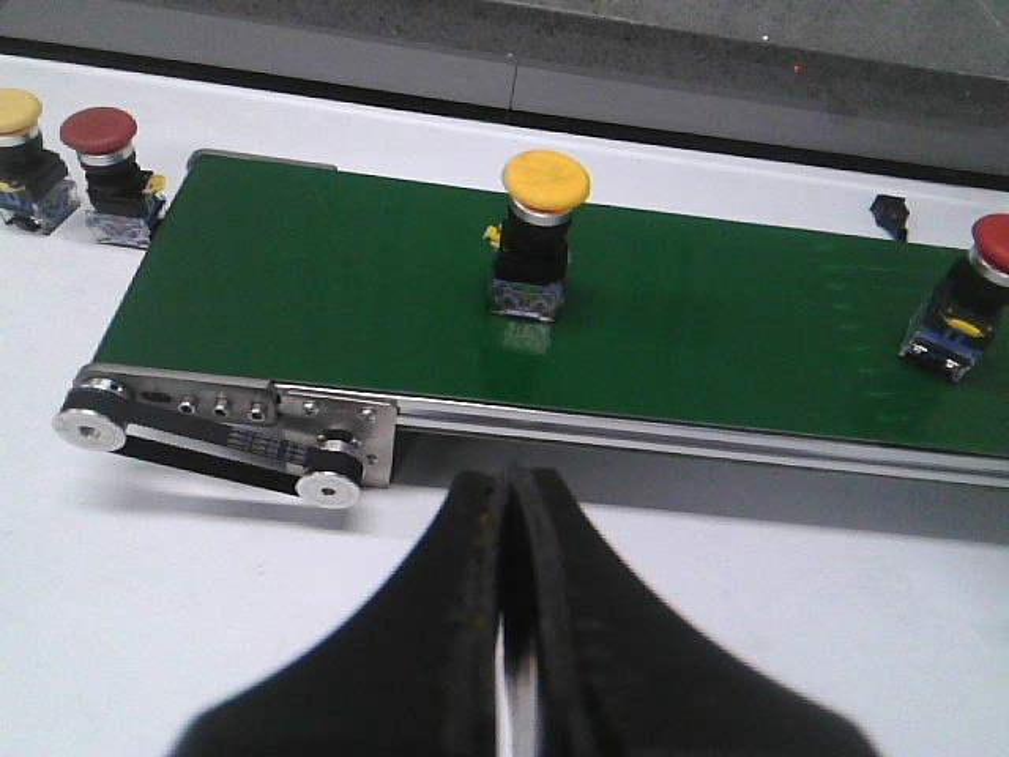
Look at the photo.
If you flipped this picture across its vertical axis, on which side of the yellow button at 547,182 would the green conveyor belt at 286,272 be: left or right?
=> Right.
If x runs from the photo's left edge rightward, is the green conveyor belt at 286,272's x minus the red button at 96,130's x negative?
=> No.
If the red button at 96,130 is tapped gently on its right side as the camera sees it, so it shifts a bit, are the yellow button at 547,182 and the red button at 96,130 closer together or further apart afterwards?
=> Further apart.
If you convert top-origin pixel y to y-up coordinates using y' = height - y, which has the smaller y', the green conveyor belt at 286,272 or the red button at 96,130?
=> The green conveyor belt.
